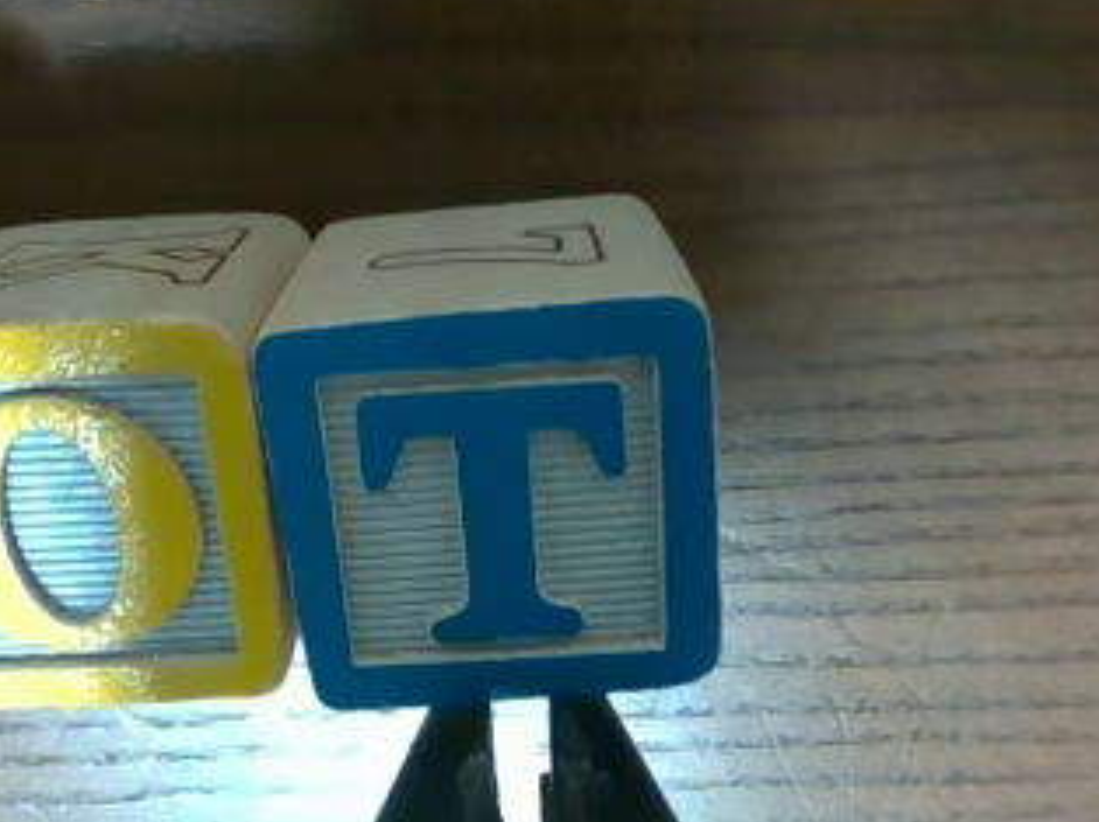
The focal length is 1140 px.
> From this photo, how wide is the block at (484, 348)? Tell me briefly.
2.9 cm
